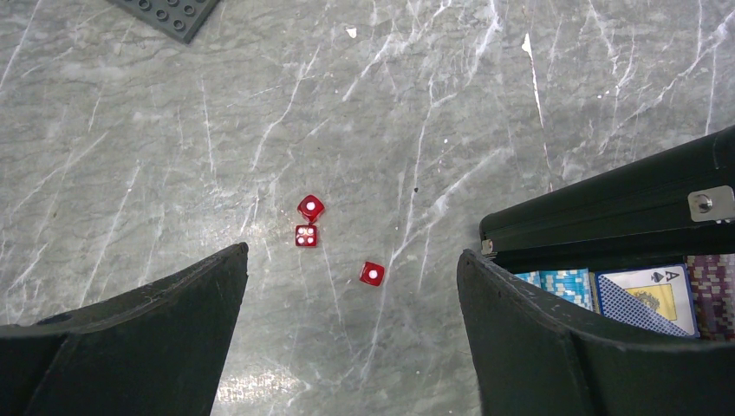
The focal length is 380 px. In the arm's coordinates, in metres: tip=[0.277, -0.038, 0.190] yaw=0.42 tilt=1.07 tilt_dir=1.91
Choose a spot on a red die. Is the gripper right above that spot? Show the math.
Red die: at (374, 270)
Going straight down, the gripper lands at: (331, 265)
Gap right in the image ≈ 0.035 m
Gap up in the image ≈ -0.003 m
Image right, in the arm's axes = (cos(yaw), sin(yaw)) = (cos(0.42), sin(0.42)) = (0.913, 0.408)
Image up, in the arm's axes = (-sin(yaw), cos(yaw)) = (-0.408, 0.913)
Move = gap right × image right + gap up × image up = 0.035 × (0.913, 0.408) + (-0.003) × (-0.408, 0.913) = (0.033, 0.012) m
New position = tip + move = (0.277, -0.038) + (0.033, 0.012) = (0.310, -0.026) m
Length of the move = √(0.033² + 0.012²) = 0.035 m
Lined up (within 0.02 m)? 0.035 ≥ 0.02, so no
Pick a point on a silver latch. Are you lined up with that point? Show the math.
Silver latch: at (711, 201)
Going straight down, the gripper lands at: (331, 265)
Gap right in the image ≈ 0.113 m
Gap up in the image ≈ 0.017 m
Image right, in the arm's axes = (cos(yaw), sin(yaw)) = (cos(0.42), sin(0.42)) = (0.913, 0.408)
Image up, in the arm's axes = (-sin(yaw), cos(yaw)) = (-0.408, 0.913)
Move = gap right × image right + gap up × image up = 0.113 × (0.913, 0.408) + 0.017 × (-0.408, 0.913) = (0.096, 0.062) m
New position = tip + move = (0.277, -0.038) + (0.096, 0.062) = (0.373, 0.024) m
Length of the move = √(0.096² + 0.062²) = 0.114 m
Lined up (within 0.02 m)? 0.114 ≥ 0.02, so no
